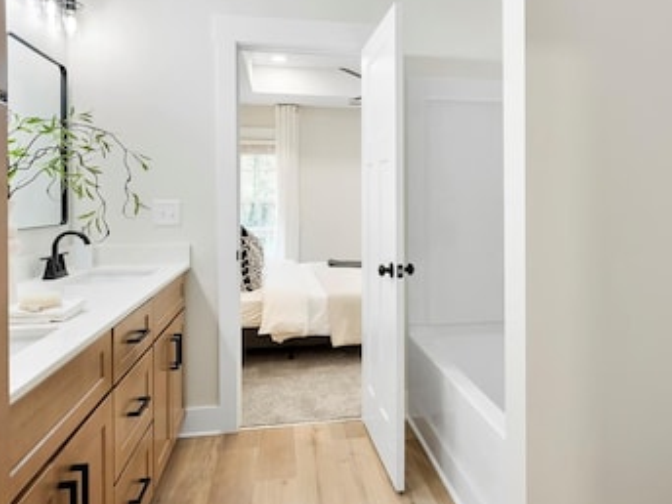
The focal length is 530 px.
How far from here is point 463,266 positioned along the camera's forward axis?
119 inches

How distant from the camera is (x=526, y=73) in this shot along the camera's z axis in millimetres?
1261

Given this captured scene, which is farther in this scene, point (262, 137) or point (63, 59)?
point (262, 137)

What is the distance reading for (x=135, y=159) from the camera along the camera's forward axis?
2.83 metres

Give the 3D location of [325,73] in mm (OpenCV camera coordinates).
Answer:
(-95, -1880, 5438)

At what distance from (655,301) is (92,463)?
59.5 inches

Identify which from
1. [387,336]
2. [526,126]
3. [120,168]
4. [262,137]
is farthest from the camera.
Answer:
[262,137]

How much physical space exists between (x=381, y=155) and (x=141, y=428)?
4.84ft

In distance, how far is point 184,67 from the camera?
2.83 meters

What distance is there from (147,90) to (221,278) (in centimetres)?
106

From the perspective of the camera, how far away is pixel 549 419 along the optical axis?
1350 millimetres

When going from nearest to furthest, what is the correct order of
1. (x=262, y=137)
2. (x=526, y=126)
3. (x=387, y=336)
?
(x=526, y=126), (x=387, y=336), (x=262, y=137)

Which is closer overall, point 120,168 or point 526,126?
point 526,126

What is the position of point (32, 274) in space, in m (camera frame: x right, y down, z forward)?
(-1.29, 0.08, 2.43)

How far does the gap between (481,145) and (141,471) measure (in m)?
2.24

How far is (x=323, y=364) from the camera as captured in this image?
158 inches

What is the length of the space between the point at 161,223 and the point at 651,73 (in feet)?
7.74

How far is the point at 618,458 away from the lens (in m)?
1.38

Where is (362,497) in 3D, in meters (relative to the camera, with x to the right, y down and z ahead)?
(0.12, 0.99, 2.31)

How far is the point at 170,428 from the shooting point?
8.31 ft

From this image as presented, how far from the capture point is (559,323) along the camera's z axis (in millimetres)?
1329

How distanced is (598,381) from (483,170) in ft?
5.91

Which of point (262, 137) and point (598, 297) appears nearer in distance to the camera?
point (598, 297)
